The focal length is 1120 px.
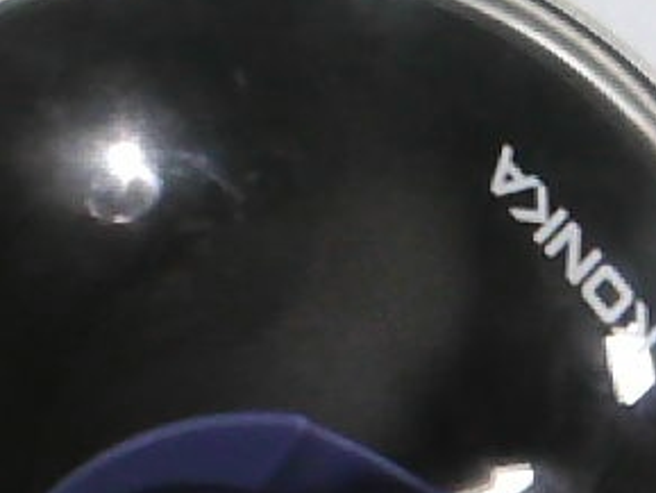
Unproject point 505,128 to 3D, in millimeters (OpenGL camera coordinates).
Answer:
(25, 17, -161)

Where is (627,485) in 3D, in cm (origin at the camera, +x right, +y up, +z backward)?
(4.6, -3.7, -17.1)

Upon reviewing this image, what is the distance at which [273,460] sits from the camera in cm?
11.6

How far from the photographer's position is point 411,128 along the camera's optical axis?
6.49 inches

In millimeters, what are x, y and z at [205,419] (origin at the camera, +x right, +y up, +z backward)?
(-12, -18, -113)

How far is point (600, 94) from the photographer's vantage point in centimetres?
15.9

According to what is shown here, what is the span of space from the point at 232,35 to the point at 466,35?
1.30 inches

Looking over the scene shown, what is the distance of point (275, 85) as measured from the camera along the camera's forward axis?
166 millimetres

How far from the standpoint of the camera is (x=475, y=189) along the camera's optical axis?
0.17 m

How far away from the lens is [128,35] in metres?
0.16

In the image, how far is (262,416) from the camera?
4.54 inches

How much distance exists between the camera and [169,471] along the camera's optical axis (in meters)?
0.12

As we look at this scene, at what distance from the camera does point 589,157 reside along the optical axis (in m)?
0.16
